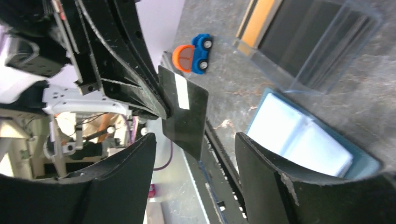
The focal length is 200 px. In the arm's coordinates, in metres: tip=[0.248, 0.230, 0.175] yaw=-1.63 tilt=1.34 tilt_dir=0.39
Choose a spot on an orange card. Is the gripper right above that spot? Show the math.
Orange card: at (256, 21)
Where the gripper would land: (319, 140)
Gap right in the image: about -0.081 m
Gap up in the image: about 0.197 m
Image right, in the arm's axes = (cos(yaw), sin(yaw)) = (cos(-1.63), sin(-1.63)) = (-0.059, -0.998)
Image up, in the arm's axes = (-sin(yaw), cos(yaw)) = (0.998, -0.059)
Move = gap right * image right + gap up * image up = -0.081 * (-0.059, -0.998) + 0.197 * (0.998, -0.059) = (0.201, 0.069) m
New position = tip + move = (0.248, 0.230) + (0.201, 0.069) = (0.449, 0.299) m
Length of the move = sqrt(0.201^2 + 0.069^2) = 0.213 m
Lined up (within 0.02 m)? 0.213 >= 0.02, so no
